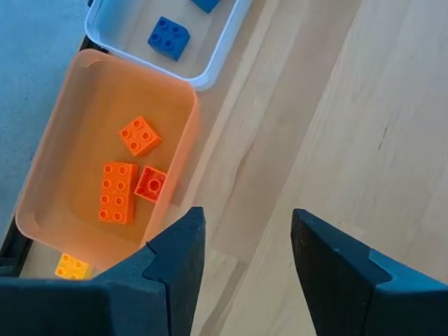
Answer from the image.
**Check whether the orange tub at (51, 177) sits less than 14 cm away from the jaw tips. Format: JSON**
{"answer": false}

